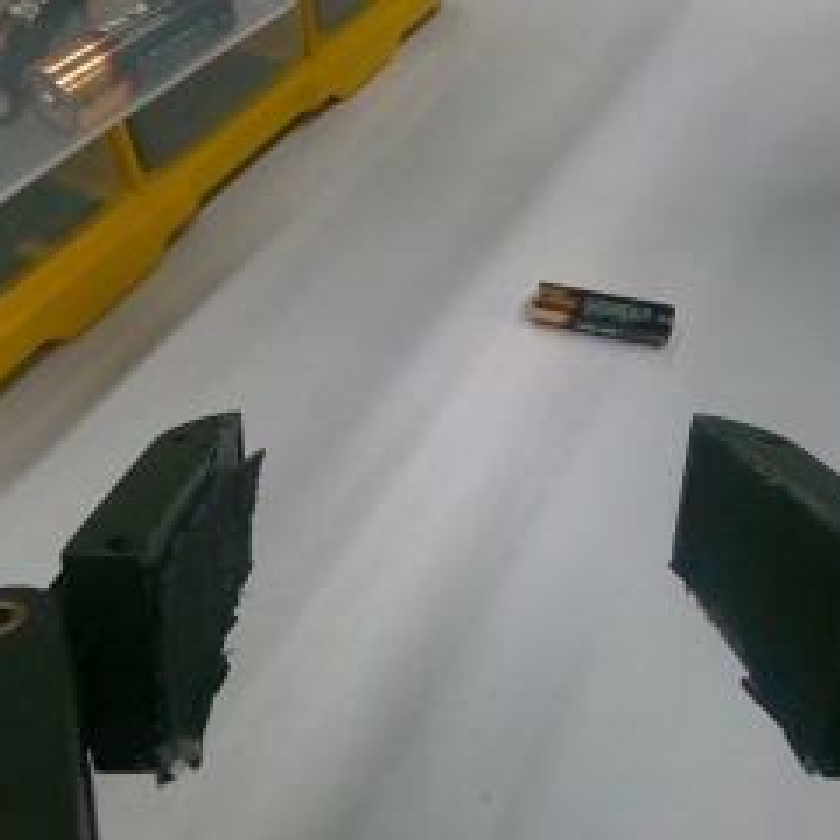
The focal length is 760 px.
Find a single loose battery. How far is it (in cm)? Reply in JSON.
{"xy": [603, 313], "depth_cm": 27.4}
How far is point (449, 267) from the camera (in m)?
0.30
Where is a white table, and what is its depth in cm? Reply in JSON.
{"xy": [792, 141], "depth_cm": 35.7}
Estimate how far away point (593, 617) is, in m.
0.21
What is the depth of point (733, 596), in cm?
9.2
